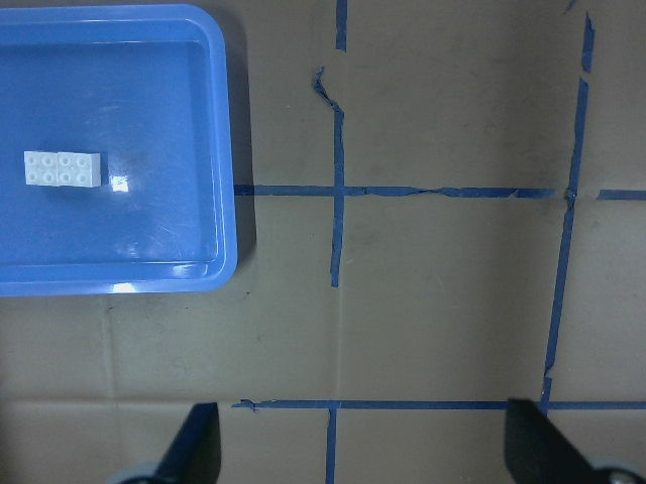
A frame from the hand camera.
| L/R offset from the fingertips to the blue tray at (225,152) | left: 4.2 in |
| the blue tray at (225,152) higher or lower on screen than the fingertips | higher |
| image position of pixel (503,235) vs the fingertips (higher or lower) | higher |
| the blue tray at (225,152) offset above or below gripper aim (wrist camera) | up: 4.5 in |
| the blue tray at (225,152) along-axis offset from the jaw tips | 11.3 in |
